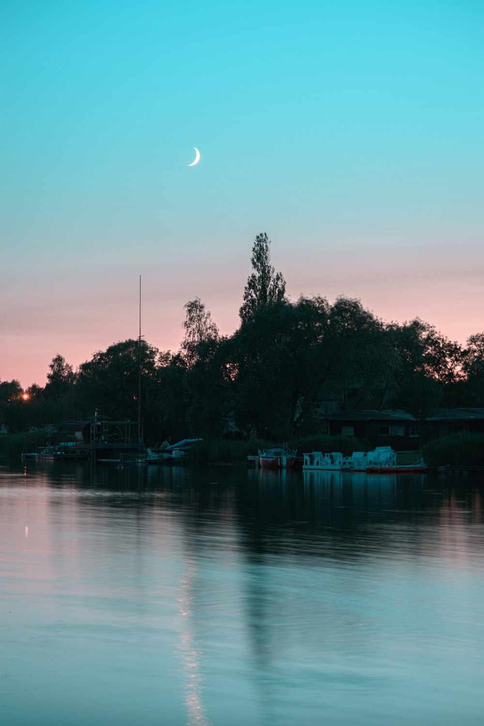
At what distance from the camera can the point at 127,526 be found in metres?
28.6

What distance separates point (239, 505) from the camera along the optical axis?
38.8 m

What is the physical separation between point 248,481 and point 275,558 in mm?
39570

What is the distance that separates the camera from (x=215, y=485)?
182 feet

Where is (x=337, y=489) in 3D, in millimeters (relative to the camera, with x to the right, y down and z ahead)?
(5734, 7592, 51781)

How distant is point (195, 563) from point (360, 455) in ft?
198

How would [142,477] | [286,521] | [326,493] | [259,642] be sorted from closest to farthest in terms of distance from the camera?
[259,642]
[286,521]
[326,493]
[142,477]

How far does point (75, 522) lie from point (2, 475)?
42.1 m

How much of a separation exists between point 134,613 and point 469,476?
5658 centimetres

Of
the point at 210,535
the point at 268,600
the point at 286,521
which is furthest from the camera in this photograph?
the point at 286,521

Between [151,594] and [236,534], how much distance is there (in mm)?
10732

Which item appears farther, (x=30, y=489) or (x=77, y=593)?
(x=30, y=489)

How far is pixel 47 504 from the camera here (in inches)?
1508

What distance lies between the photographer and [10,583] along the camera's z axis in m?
17.0

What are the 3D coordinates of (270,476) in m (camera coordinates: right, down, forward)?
(2.21, 8.91, 67.50)

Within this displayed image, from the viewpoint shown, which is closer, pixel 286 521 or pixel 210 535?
pixel 210 535

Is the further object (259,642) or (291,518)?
(291,518)

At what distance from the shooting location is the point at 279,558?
818 inches

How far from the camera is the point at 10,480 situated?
60.5 m

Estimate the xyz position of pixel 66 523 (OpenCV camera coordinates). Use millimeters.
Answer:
(-6009, 5497, 29484)

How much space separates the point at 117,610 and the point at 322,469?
2519 inches

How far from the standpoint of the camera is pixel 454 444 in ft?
234

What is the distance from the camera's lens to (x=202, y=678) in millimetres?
10047
